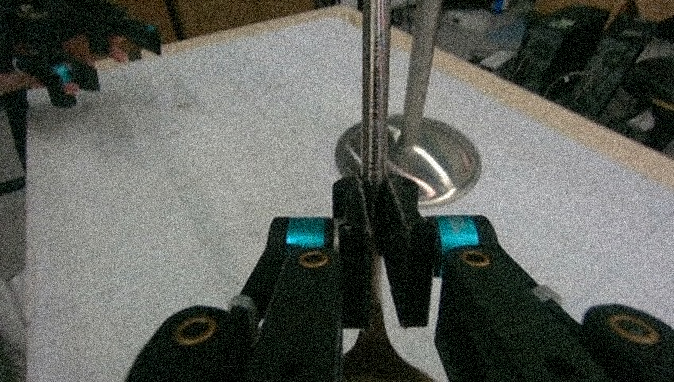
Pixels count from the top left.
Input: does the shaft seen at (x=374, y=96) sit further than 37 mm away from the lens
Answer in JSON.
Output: {"result": true}
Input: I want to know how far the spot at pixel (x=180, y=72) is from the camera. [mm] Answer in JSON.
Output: {"result_mm": 506}
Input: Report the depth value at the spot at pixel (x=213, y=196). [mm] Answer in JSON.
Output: {"result_mm": 322}
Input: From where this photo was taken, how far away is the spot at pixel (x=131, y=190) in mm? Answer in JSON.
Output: {"result_mm": 330}
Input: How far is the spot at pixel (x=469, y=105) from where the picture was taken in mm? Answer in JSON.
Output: {"result_mm": 425}
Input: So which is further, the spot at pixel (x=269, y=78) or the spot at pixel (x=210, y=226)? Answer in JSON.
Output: {"result": "spot at pixel (x=269, y=78)"}
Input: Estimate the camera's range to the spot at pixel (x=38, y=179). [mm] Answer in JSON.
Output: {"result_mm": 343}
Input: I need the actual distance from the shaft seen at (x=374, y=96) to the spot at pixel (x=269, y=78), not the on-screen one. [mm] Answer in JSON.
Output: {"result_mm": 434}
